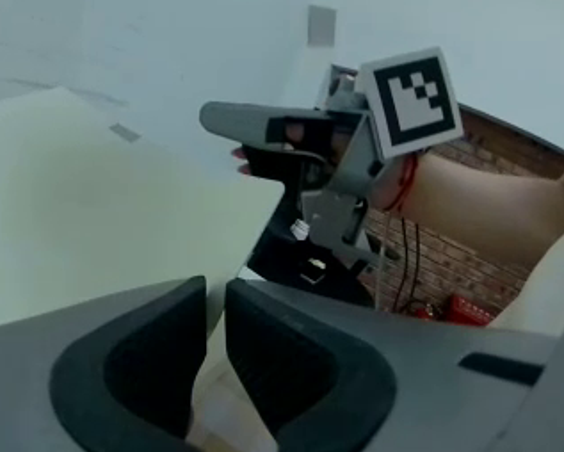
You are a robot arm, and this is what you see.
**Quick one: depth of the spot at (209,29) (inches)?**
23.6 inches.

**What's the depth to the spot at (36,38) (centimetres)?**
25.0 centimetres.

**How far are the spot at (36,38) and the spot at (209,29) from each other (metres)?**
0.484 metres.

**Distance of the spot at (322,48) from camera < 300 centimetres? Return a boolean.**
True

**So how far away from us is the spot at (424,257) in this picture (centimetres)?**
152.6 centimetres.

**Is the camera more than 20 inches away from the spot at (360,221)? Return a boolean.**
False

